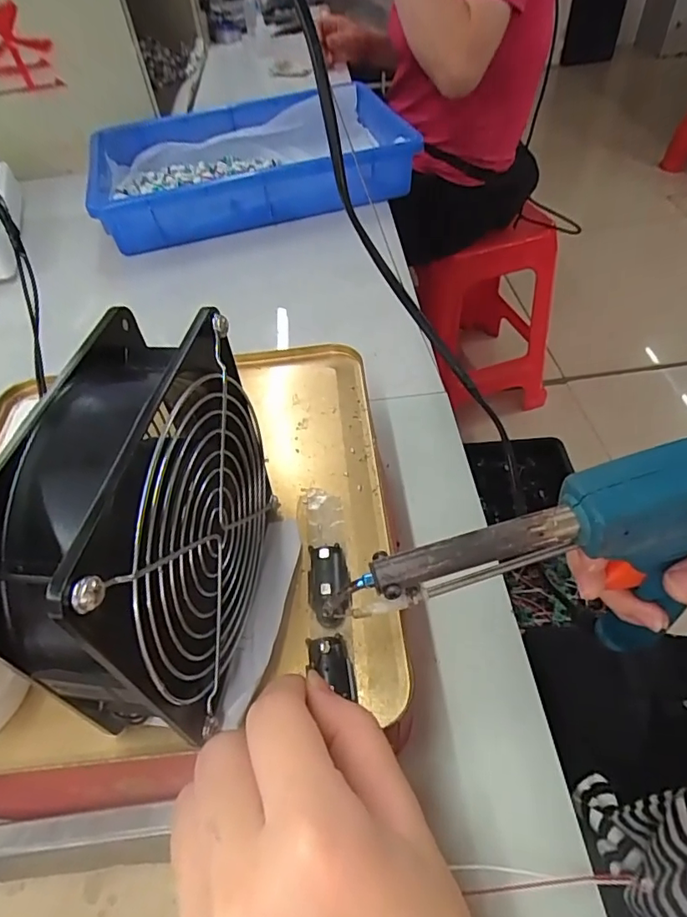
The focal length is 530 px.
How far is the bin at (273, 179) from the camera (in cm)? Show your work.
Opposite edges: (85, 204), (421, 137)
True span ≈ 42.3 cm
Apparent span = √((421 - 85)² + (204 - 137)²) = 343 px
Depth = focal length × true span / apparent span = 530 × 42.3 / 343 = 65.4 cm
